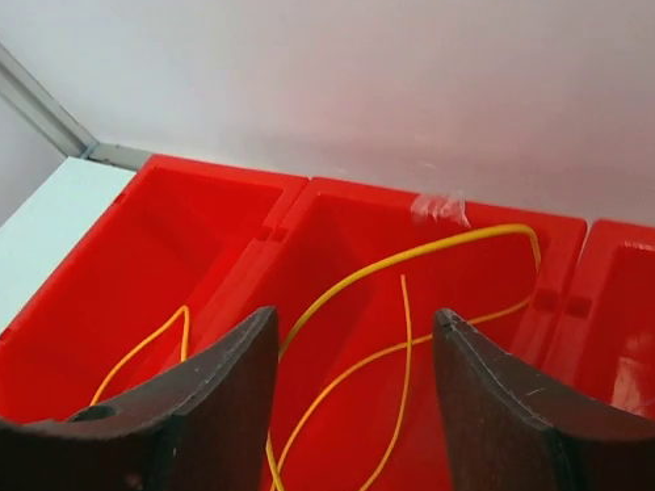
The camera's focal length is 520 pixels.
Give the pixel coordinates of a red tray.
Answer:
(288, 218)
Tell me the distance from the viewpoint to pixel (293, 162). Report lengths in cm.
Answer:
37.9 cm
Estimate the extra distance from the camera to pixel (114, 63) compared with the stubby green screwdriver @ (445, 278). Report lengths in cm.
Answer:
I can't see the stubby green screwdriver here.
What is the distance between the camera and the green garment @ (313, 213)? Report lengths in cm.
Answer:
I can't tell, because I don't see any green garment.
